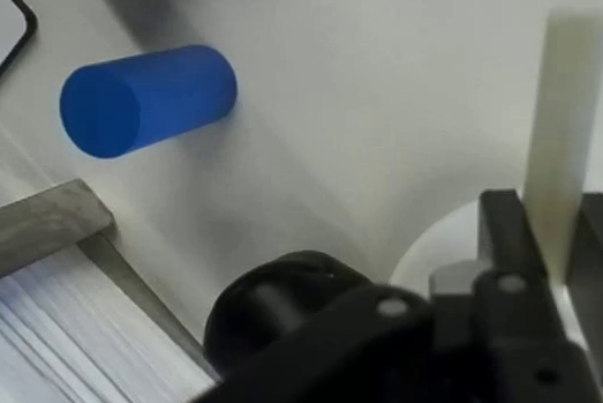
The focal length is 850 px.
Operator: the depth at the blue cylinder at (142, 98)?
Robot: Estimated at 26.2 cm.
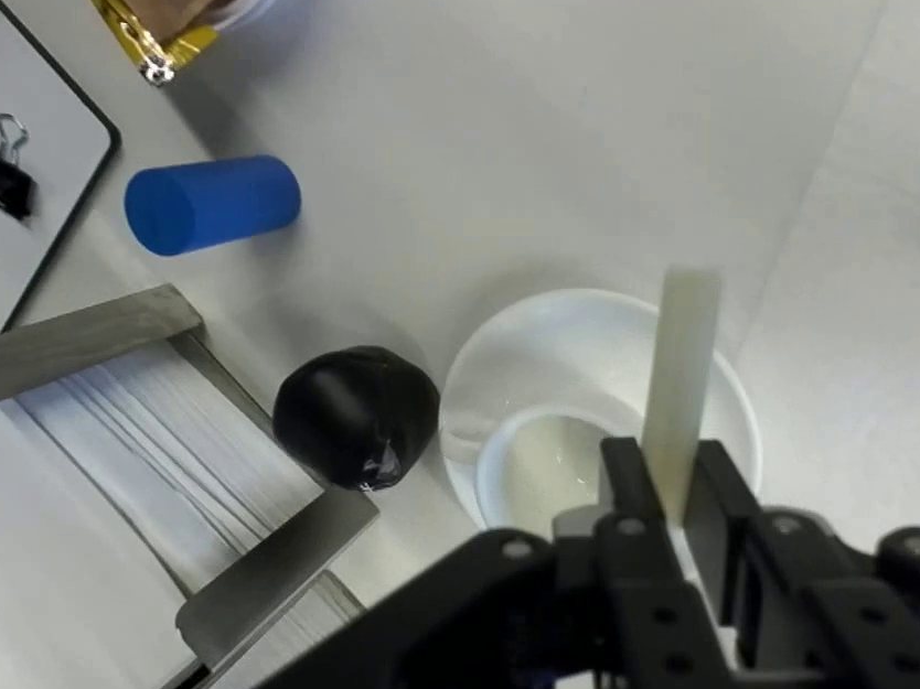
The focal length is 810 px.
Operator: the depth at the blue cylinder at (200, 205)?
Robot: Estimated at 27.6 cm.
